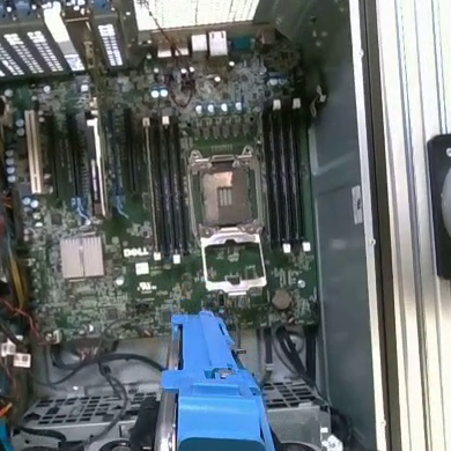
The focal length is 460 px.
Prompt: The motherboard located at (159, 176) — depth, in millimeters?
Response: Around 487 millimeters.

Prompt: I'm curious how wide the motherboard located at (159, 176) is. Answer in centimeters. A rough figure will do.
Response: Around 31 centimeters.

